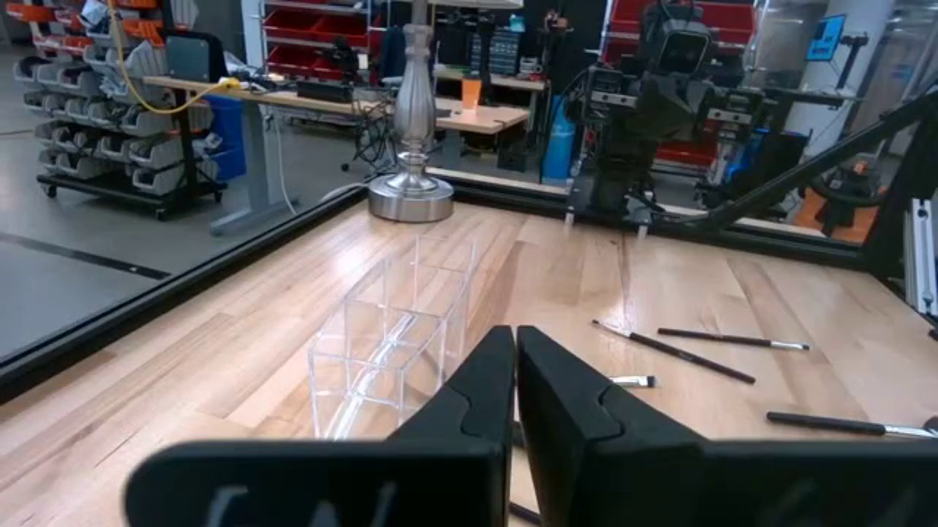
- the thin dark brush handle at 822,423 axial distance ahead of gripper: 18.6 cm
- the thin dark brush handle at 822,423 L/R of the jaws: Right
- Image up/down needed from the tool axis for the thin dark brush handle at 822,423: Down
